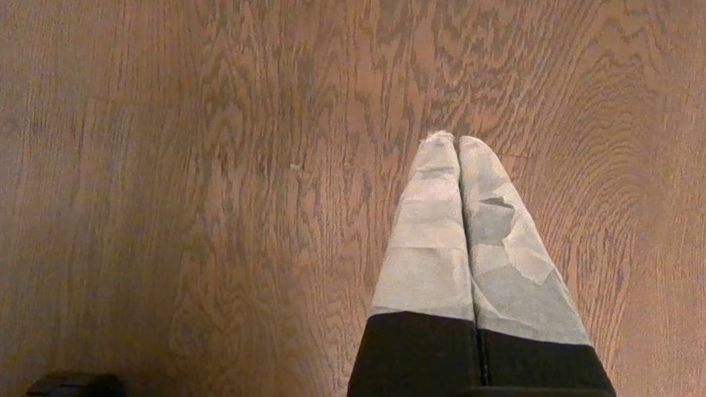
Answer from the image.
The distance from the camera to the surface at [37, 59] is 0.617 meters.
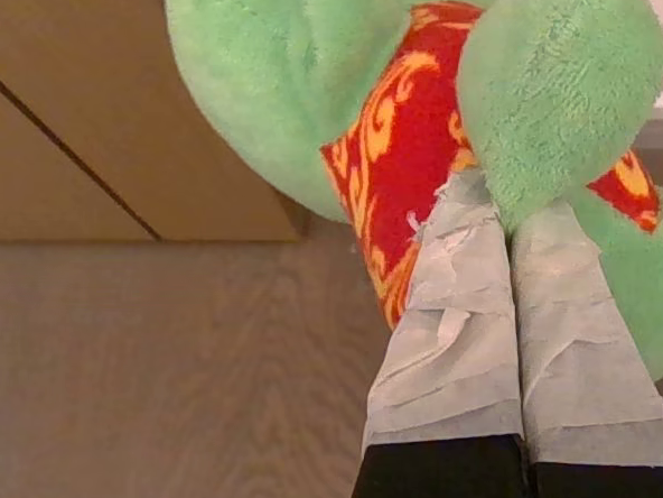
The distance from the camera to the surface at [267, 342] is 0.797 meters.
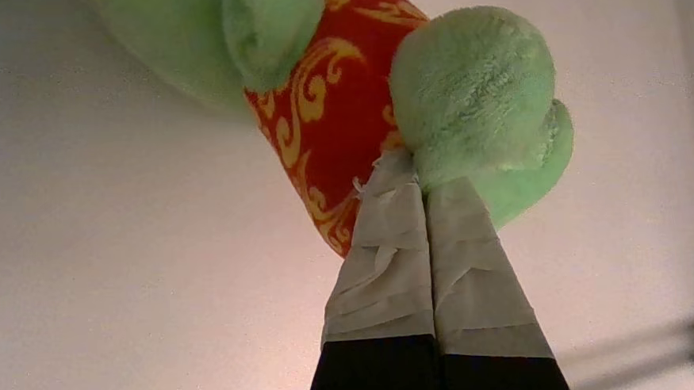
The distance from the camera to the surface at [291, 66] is 0.182 meters.
